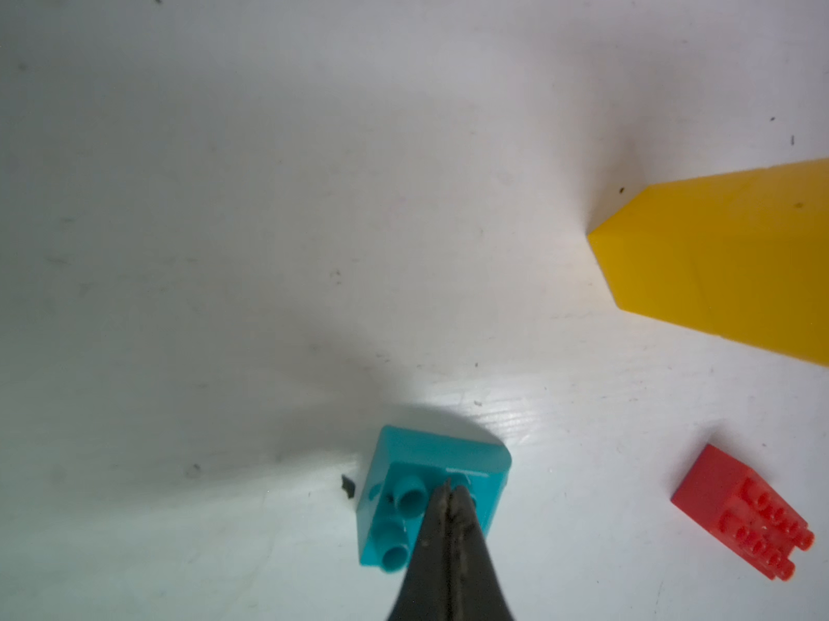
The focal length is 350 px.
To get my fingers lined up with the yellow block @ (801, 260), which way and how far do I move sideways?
6.9 centimetres to the right.
